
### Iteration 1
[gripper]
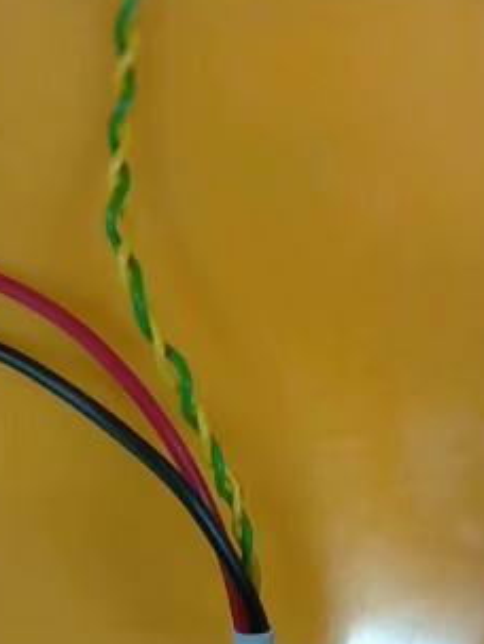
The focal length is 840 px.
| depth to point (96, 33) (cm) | 9 |
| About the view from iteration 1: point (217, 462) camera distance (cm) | 10 |
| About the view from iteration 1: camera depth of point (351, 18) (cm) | 9 |

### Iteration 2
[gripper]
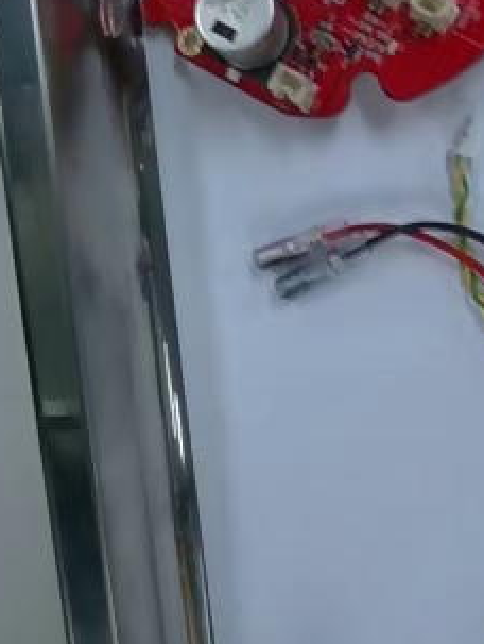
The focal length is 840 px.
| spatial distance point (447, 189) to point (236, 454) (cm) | 8 |
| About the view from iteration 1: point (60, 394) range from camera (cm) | 10 |
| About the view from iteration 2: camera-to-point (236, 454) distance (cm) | 20 |
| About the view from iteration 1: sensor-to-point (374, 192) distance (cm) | 9 |
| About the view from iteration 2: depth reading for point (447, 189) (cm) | 18 |
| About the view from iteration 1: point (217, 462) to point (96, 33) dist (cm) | 5 |
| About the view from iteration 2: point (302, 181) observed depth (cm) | 19 |
